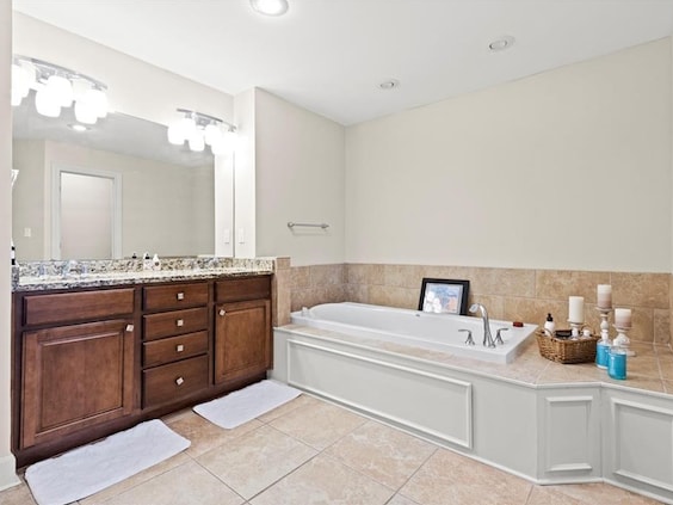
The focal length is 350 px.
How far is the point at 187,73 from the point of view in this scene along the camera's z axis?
2.81 m

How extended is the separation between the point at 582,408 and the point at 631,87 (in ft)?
6.88

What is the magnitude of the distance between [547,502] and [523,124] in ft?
8.11

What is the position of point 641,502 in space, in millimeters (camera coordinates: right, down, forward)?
(1334, 1090, 1515)

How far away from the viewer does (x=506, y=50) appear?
2364mm

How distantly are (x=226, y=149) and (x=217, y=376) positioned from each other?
189 cm

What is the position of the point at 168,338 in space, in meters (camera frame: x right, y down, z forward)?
(-1.08, 0.55, 2.29)

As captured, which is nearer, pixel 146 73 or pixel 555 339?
pixel 555 339

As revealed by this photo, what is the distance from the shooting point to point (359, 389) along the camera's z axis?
2353 mm

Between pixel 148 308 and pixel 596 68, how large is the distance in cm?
339

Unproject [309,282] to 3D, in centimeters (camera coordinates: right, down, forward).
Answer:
(-26, 29, 345)

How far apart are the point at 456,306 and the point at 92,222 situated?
112 inches

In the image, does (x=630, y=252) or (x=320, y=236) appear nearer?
(x=630, y=252)

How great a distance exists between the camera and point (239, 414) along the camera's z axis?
2346mm

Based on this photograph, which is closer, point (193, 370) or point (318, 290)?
point (193, 370)

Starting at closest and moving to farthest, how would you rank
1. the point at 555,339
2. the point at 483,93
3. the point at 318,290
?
the point at 555,339, the point at 483,93, the point at 318,290

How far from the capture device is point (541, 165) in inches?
104

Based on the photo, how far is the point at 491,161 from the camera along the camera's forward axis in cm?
289

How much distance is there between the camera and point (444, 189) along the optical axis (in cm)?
316

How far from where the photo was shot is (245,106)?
122 inches

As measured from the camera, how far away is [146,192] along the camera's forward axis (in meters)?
2.75

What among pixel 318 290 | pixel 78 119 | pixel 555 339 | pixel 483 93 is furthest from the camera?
pixel 318 290

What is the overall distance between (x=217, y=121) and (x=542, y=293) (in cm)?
297
